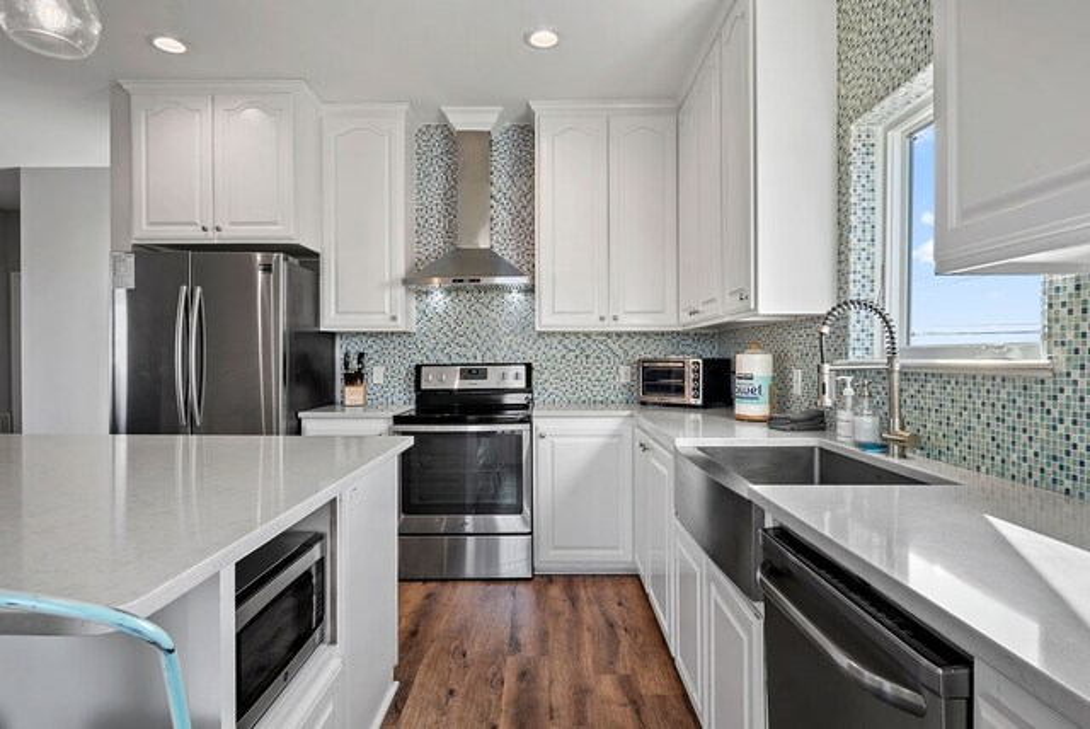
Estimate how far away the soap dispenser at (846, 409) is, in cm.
172.4
